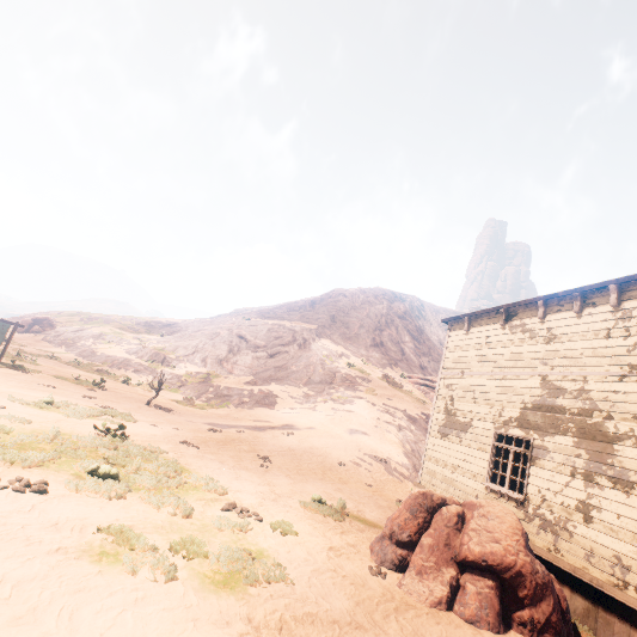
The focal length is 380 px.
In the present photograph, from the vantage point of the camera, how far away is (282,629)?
477 cm

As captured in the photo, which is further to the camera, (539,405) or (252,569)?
(539,405)

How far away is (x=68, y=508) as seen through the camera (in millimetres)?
6109

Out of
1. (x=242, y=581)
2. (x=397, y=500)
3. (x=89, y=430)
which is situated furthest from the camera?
(x=397, y=500)

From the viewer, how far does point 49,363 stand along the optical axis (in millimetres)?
26420

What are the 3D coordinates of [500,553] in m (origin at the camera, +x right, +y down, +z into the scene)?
(3.21, 4.18, 7.09)

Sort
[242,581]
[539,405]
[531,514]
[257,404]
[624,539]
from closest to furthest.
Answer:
[242,581]
[624,539]
[531,514]
[539,405]
[257,404]

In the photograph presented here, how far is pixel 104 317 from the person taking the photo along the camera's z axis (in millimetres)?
56868

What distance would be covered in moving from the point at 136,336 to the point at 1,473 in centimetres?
4466

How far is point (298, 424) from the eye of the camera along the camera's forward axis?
900 inches

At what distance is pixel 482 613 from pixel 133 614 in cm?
558

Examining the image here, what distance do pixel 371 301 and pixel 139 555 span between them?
180ft

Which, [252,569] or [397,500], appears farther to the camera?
[397,500]

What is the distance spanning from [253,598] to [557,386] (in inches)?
331

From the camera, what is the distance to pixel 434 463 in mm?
13427

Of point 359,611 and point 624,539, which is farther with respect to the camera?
point 624,539

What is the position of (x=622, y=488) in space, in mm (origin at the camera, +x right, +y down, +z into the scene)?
(5826, 3265, 7734)

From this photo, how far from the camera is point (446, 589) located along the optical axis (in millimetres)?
6958

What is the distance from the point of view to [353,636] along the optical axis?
510 cm

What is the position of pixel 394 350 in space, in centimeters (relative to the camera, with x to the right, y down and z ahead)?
(982, 419, 5028)

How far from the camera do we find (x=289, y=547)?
736 centimetres

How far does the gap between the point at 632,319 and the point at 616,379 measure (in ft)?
4.41

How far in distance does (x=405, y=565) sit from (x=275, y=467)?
7.27 metres
